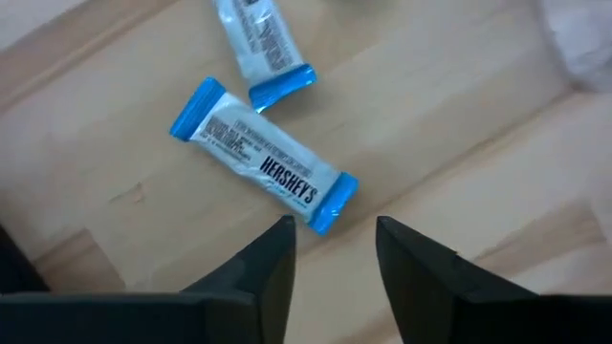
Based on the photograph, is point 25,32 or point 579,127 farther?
point 579,127

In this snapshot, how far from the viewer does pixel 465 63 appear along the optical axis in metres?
0.164

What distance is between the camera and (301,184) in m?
0.156

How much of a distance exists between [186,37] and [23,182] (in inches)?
4.36

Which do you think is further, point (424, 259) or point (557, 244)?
point (557, 244)

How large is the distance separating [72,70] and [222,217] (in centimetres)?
10.4

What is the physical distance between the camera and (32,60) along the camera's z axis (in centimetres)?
15.0

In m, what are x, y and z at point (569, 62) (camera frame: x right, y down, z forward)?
(0.143, -0.062, 0.168)

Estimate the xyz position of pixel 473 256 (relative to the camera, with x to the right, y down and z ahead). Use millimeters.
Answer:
(95, 47, 178)

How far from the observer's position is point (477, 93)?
0.546 ft

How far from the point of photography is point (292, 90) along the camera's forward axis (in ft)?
0.491

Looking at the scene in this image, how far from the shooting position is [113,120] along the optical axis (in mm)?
155

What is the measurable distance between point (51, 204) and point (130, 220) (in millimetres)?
40

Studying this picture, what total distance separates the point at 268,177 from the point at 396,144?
0.071m

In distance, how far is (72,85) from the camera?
15.2 cm

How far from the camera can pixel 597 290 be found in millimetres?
186

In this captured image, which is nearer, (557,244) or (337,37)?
(337,37)

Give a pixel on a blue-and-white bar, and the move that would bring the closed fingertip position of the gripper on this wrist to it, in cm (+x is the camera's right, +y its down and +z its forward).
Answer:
(264, 163), offset (-3.2, -2.5, 4.6)
